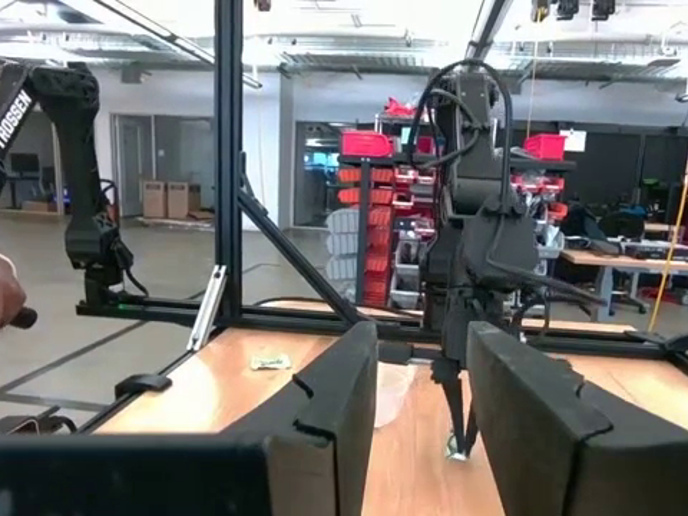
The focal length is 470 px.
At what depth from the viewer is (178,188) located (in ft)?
16.867

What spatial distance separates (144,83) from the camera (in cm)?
523.1

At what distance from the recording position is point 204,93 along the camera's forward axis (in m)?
5.157

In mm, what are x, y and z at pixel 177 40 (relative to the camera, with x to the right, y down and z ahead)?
(-1658, -2170, 4729)

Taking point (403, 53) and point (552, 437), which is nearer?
point (552, 437)

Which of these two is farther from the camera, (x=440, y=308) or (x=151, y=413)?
(x=440, y=308)

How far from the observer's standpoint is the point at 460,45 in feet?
15.060

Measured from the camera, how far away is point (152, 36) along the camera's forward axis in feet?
15.729

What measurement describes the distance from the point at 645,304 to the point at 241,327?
3.648 m

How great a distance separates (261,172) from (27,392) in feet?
10.564

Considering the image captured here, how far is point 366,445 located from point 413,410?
478mm

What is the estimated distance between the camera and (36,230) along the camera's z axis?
5.166 meters

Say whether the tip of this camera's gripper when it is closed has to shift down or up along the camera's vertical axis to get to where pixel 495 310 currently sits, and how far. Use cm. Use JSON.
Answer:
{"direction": "down", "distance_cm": 2.8}

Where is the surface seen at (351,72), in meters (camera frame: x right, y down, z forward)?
(0.094, -1.993, 4.978)

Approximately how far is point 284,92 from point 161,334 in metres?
3.046

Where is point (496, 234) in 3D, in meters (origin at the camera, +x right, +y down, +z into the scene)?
(0.128, -0.020, 0.379)

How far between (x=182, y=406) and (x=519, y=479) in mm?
522

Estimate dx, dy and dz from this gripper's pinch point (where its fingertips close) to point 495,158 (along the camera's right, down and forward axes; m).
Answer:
(0.145, -0.126, 0.379)

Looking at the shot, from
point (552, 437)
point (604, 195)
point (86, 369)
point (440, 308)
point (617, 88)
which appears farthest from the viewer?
point (617, 88)

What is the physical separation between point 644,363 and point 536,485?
758 millimetres

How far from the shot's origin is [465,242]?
38.5 centimetres

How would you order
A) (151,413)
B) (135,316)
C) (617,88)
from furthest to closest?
1. (617,88)
2. (135,316)
3. (151,413)

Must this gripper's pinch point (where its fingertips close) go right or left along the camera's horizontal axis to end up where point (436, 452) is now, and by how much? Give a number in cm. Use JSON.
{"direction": "right", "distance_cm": 7.5}

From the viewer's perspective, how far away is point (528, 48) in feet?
14.447

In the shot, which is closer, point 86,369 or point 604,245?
point 604,245

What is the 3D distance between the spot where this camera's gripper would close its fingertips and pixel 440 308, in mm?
653

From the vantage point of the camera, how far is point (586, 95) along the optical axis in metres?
4.545
